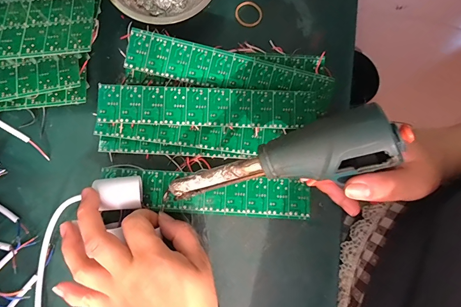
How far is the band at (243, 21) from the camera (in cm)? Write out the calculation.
Edge pixels: (234, 14), (263, 14)
Real size: about 3.4 cm
Size in the image = 263 - 234 = 29 px
Focal length: about 310 px
Depth = focal length * real size / size in the image = 310 * 3.4 / 29 = 36.3 cm
